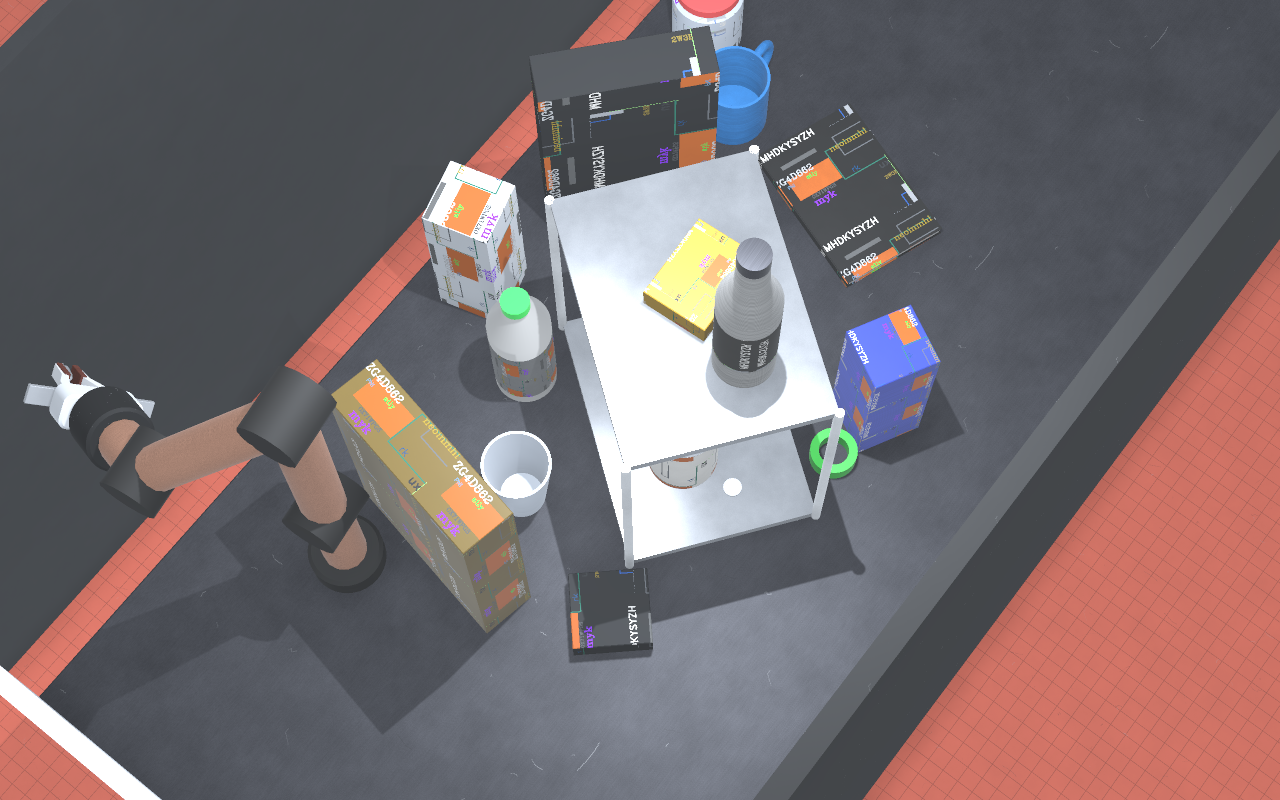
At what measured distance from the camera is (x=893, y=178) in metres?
2.361

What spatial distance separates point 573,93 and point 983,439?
579mm

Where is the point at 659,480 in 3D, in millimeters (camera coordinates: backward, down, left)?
(-2236, 85, -20)

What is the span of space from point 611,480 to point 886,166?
0.476 meters

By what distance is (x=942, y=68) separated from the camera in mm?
2423

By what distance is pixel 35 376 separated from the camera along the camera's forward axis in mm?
2545

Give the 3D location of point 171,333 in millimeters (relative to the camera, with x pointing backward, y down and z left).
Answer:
(-2783, -87, 613)

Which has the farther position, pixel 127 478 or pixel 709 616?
pixel 709 616

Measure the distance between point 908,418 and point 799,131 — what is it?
37.8cm

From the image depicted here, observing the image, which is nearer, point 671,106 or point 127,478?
point 127,478

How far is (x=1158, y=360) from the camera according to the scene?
2.243 metres

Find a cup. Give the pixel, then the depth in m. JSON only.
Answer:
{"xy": [518, 471], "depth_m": 2.248}

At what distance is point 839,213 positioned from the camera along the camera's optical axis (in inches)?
92.39

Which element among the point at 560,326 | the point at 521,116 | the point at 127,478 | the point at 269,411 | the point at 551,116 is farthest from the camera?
the point at 521,116

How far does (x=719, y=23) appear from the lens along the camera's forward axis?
7.682 feet

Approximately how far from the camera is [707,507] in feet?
7.317

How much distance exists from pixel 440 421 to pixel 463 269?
0.573ft

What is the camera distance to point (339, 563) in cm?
216.4
